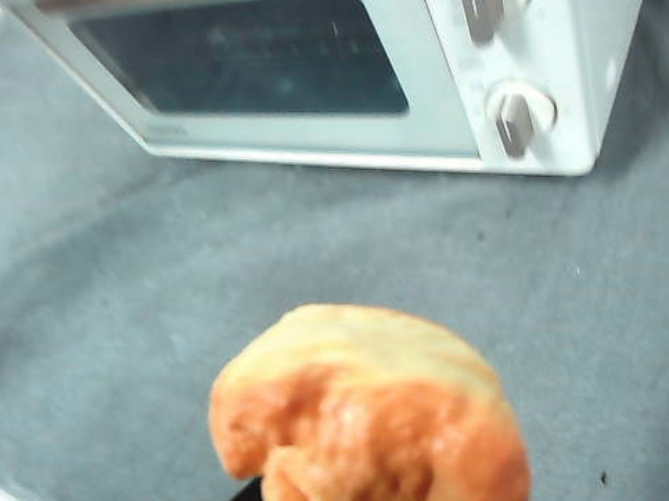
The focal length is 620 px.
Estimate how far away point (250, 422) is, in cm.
8.6
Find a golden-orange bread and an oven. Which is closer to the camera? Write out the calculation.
Golden-orange bread: pixel (364, 447), depth: about 8.0 cm
Oven: pixel (324, 128), depth: about 41.5 cm
Comparison: 8.0 < 41.5
Closer: golden-orange bread
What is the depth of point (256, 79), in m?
0.397
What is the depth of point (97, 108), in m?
0.640
